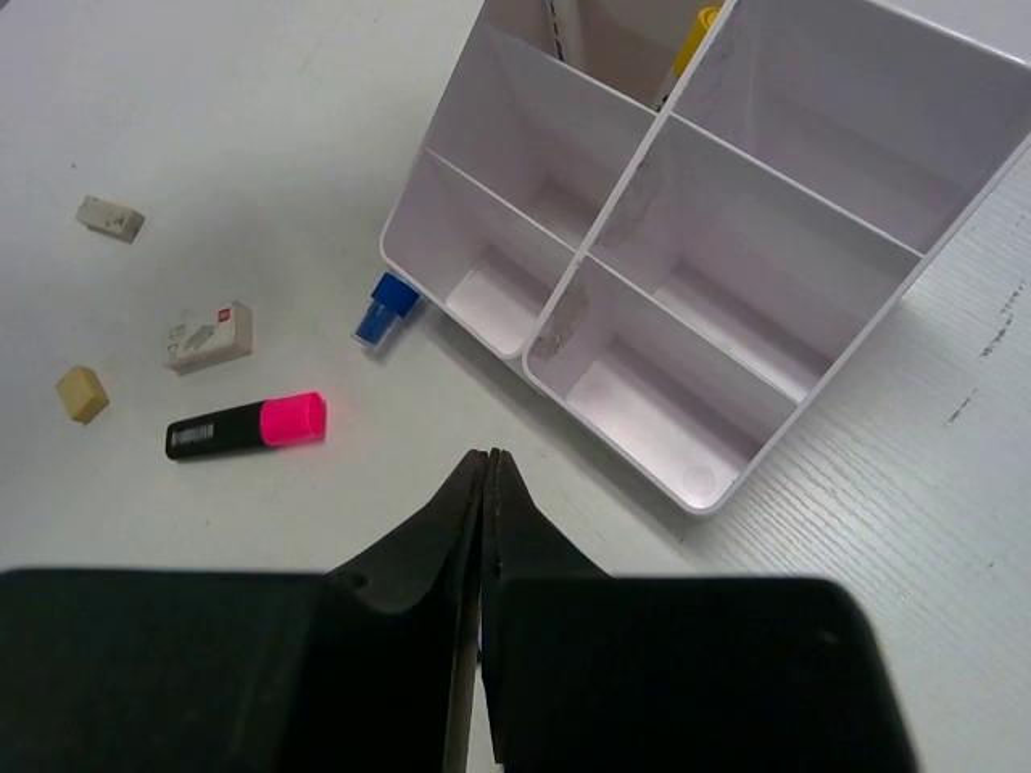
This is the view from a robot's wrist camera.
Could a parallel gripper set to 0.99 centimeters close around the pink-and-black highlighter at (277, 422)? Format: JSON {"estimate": false}
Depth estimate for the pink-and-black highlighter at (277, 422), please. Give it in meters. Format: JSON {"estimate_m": 0.350}
